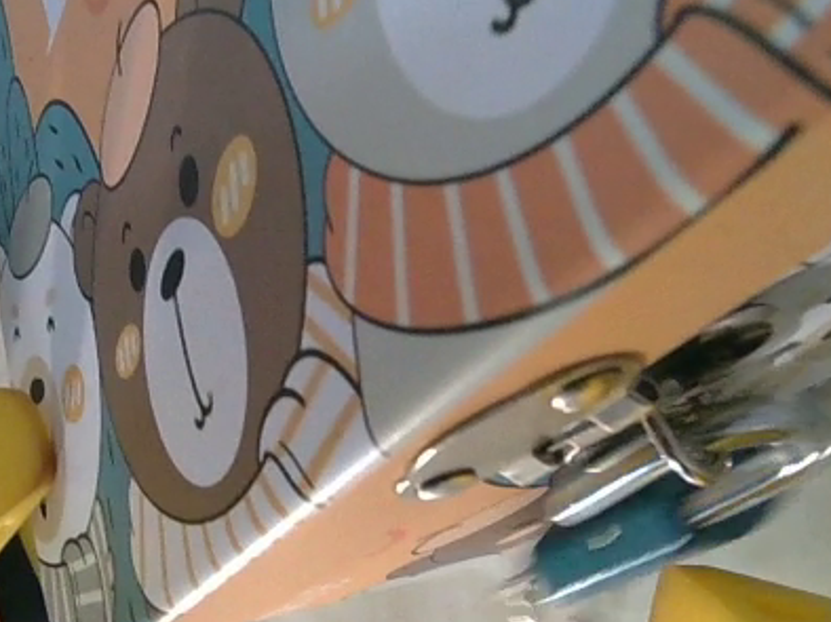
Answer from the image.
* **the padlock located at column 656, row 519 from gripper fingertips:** 3.8cm
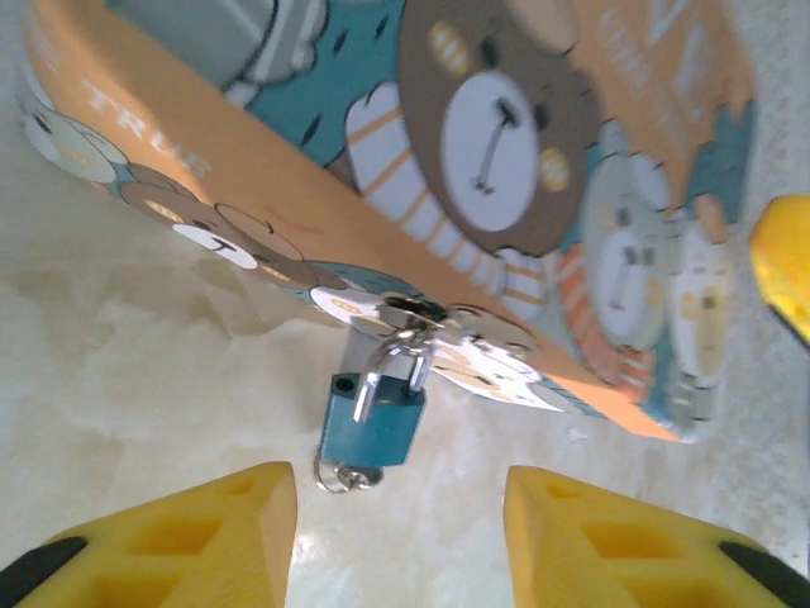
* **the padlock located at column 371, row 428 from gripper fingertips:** 2.8cm
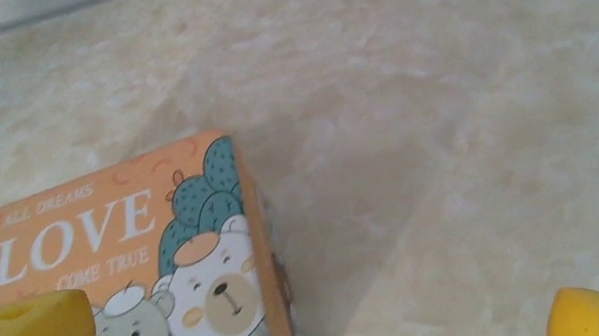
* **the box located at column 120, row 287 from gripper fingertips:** 14.5cm
